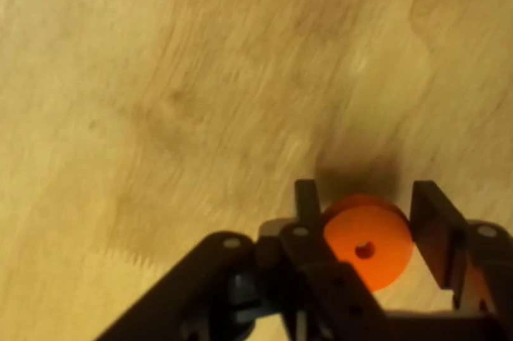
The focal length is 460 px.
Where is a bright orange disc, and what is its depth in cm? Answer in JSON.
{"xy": [367, 233], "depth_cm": 16.4}
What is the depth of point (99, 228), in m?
0.193
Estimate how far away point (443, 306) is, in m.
0.198
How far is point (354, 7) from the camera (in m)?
0.162
